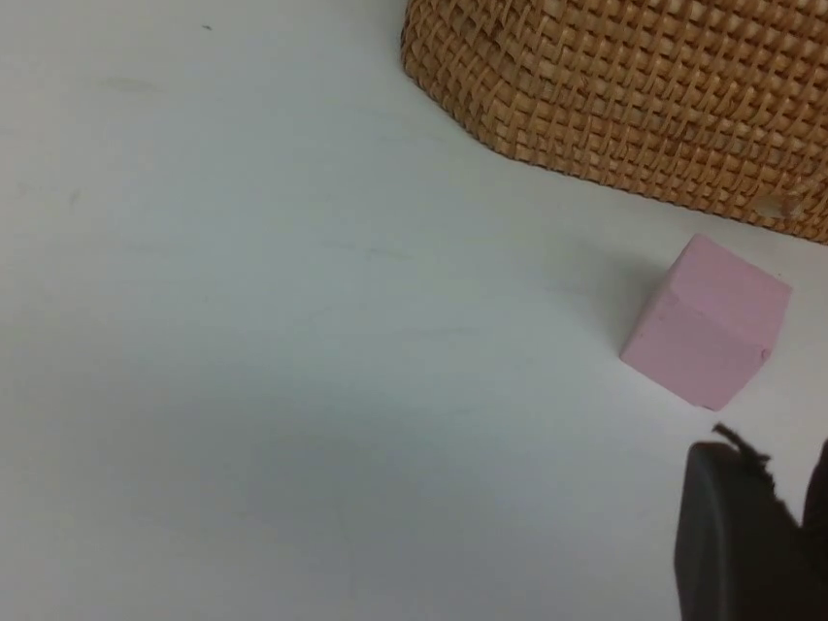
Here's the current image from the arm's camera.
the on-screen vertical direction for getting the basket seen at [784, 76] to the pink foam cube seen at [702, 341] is down
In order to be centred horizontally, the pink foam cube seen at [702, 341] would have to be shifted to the left.
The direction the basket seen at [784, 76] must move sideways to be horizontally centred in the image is left.
